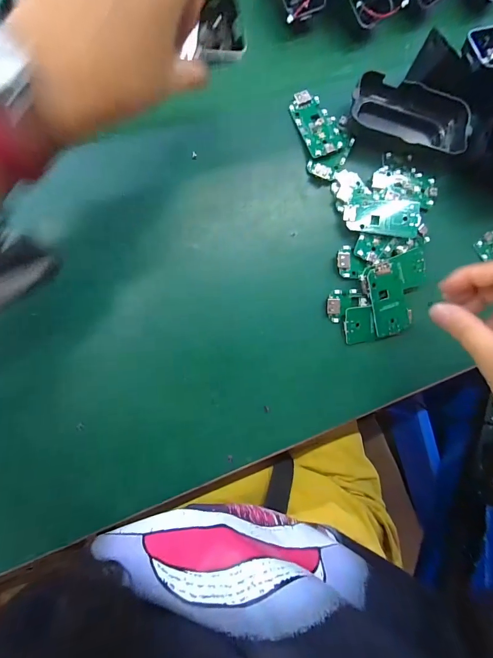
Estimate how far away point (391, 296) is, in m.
0.281
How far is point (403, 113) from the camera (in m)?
0.283
